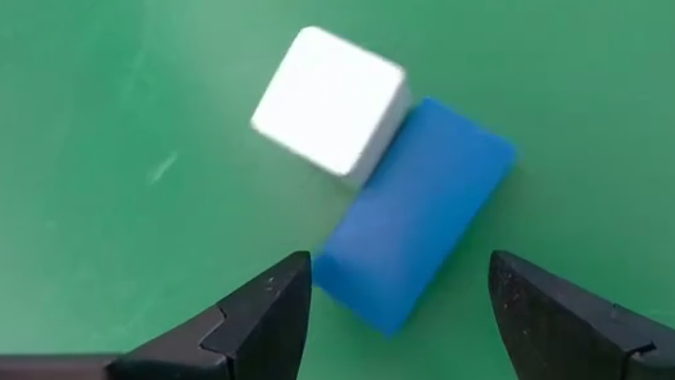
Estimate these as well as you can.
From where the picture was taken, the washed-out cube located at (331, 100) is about 0.102 metres away.
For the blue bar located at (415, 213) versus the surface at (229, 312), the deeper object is the blue bar located at (415, 213).
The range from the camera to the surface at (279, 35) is 0.144 metres.
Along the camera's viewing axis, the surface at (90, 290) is 0.148 metres out.
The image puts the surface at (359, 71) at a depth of 0.102 metres.
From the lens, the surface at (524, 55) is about 0.122 metres away.
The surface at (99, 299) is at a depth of 0.147 metres.
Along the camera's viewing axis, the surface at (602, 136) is 0.114 metres out.
